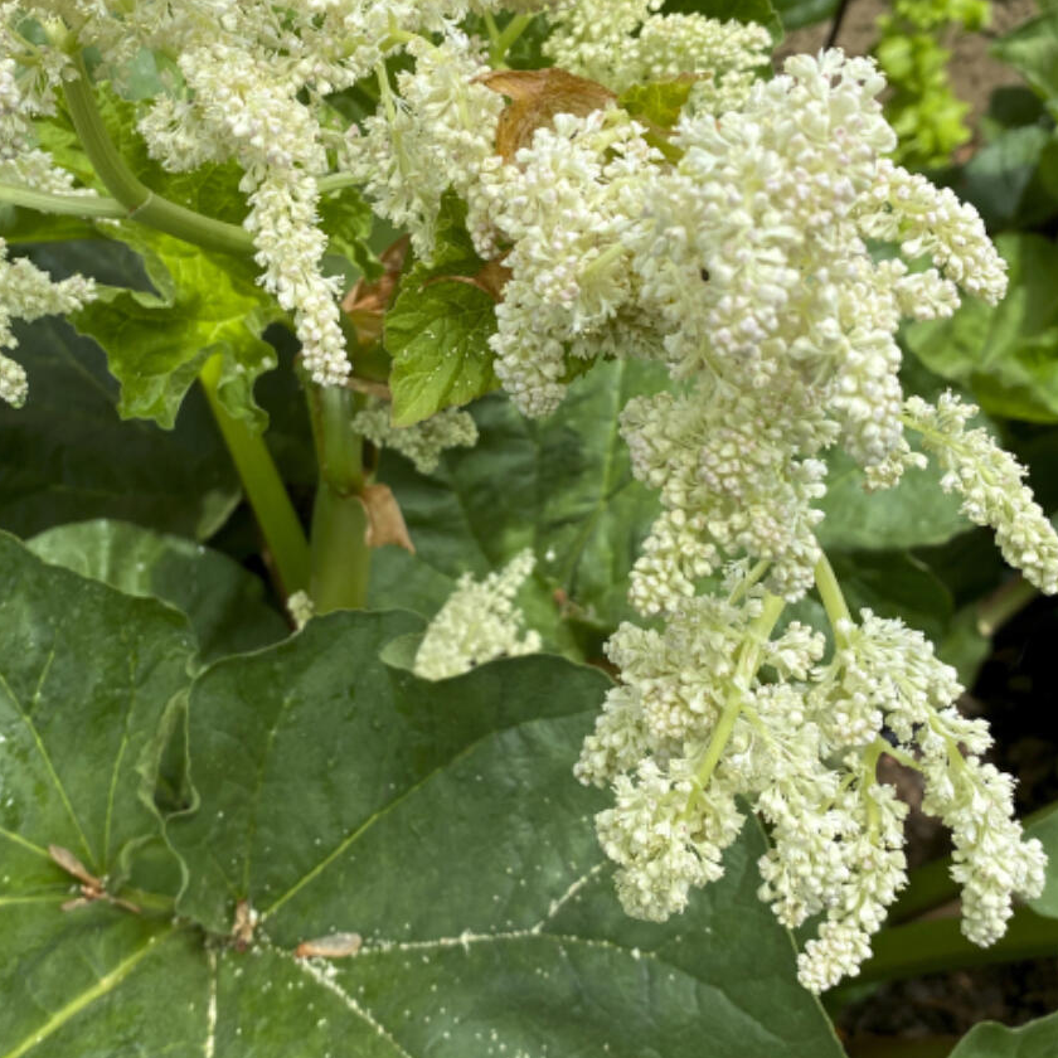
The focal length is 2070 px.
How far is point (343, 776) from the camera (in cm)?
85.4
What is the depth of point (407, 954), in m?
0.836
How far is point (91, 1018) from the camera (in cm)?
83.8
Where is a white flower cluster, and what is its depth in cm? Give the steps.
Location: (796, 771)
Edges: (606, 702), (1043, 862)
Apparent span = √((1043 − 606)² + (862 − 702)²) = 465 px
Physical span ≈ 15.7 cm
Depth = focal length × physical span / apparent span = 2070 × 15.7 / 465 = 69.9 cm
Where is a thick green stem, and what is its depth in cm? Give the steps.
Location: (262, 491)
Edges: (209, 362), (304, 590)
Apparent span = √((304 − 209)² + (590 − 362)²) = 247 px
Physical span ≈ 12.5 cm
Depth = focal length × physical span / apparent span = 2070 × 12.5 / 247 = 104.8 cm
